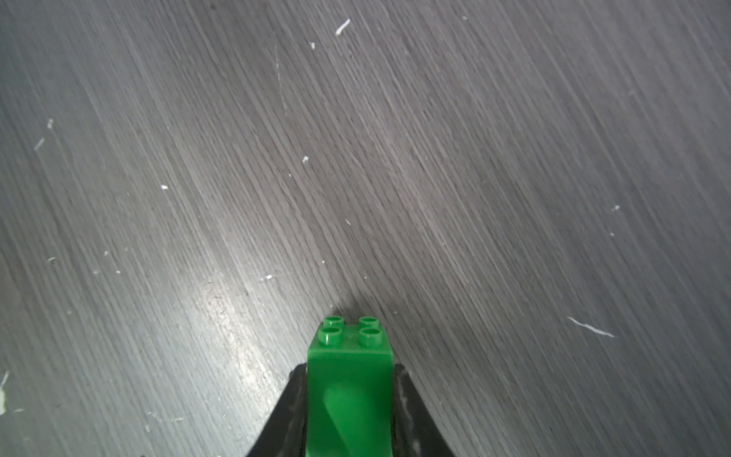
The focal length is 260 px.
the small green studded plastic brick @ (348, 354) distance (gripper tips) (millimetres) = 12
